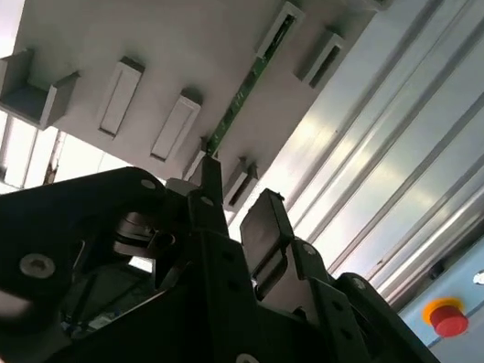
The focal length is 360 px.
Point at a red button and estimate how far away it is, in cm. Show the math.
Position in the image: (448, 321)
Edges: (444, 305), (454, 336)
Size in the image = sqrt((454 - 444)^2 + (336 - 305)^2) = 33 px
Actual size ≈ 2.9 cm
Distance from the camera = focal length * actual size / size in the image = 360 * 2.9 / 33 = 31.6 cm
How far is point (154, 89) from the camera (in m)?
0.264
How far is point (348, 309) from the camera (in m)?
0.096
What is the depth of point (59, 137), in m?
0.297
